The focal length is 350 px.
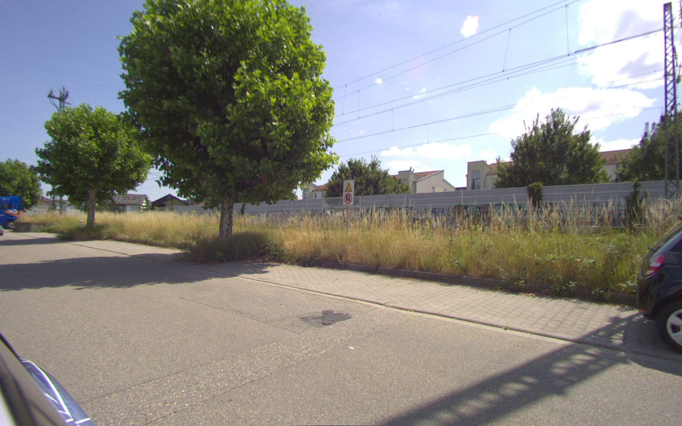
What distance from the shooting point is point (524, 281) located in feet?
22.7

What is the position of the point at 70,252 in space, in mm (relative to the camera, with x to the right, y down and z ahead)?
(-11865, 1777, 15835)

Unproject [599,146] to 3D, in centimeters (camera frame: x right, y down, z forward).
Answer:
(1964, -472, 2635)

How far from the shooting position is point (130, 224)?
78.3 feet

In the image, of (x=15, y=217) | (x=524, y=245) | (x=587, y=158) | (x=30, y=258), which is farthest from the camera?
(x=15, y=217)

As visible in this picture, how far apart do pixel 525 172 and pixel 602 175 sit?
5790mm

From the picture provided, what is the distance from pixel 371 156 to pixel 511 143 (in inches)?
642

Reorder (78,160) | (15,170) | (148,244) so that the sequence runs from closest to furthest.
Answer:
(148,244), (78,160), (15,170)

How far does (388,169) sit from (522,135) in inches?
580

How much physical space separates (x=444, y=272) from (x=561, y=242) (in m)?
2.44

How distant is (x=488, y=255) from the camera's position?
26.2 ft

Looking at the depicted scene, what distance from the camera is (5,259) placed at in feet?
43.6

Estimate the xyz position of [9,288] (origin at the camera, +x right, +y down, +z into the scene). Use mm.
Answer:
(-7224, 1642, 7855)

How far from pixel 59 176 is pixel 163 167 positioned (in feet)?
51.3

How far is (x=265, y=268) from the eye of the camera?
1086cm

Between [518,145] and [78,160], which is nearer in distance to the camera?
[78,160]

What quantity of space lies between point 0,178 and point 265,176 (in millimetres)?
53260

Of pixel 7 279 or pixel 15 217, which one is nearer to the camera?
pixel 7 279

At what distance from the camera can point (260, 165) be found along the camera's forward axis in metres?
10.1

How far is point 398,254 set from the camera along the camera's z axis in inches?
359

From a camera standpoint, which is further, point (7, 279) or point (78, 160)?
point (78, 160)

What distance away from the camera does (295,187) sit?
12469 millimetres

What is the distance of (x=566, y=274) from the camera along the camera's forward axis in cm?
668
